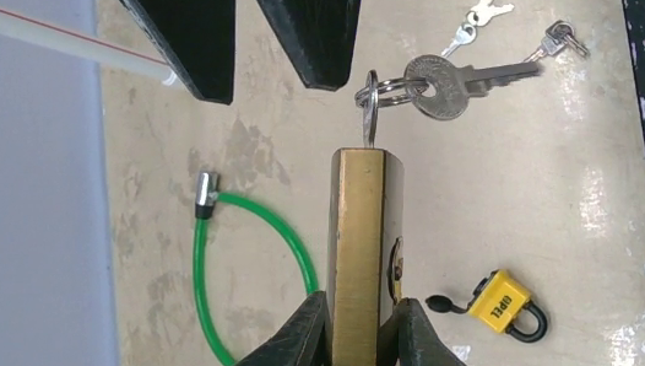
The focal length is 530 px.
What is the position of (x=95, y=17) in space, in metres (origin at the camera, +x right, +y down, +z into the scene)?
(-0.340, -0.248, 0.867)

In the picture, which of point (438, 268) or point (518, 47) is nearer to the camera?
point (518, 47)

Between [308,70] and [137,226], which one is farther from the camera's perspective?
[137,226]

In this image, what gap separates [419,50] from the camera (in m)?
0.521

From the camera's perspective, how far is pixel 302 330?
0.354ft

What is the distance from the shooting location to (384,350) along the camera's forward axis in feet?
0.321

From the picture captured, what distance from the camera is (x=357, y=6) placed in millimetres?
141

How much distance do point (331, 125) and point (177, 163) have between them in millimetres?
250

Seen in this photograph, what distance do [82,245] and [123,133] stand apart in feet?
0.567

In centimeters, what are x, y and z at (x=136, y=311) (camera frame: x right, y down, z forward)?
(-25.4, 17.8, 75.7)

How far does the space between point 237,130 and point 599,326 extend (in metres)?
0.457

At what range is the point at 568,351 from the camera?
0.413 m

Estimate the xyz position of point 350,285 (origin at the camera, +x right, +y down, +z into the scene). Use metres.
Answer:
(0.005, 0.019, 0.097)

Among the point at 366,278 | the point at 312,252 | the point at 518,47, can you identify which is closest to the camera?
the point at 366,278

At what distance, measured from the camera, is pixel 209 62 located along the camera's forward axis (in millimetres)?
175

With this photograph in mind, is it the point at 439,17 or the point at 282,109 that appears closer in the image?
the point at 439,17

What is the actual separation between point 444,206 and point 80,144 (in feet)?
1.928

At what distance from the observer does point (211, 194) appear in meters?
0.663

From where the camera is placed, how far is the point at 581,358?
1.334 ft

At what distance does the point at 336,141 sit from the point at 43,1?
0.527m

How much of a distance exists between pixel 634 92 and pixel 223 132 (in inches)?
18.22

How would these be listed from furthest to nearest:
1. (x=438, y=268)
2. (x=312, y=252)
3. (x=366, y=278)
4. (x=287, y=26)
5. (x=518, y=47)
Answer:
(x=312, y=252), (x=438, y=268), (x=518, y=47), (x=287, y=26), (x=366, y=278)

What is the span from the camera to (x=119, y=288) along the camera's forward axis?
78.3 centimetres
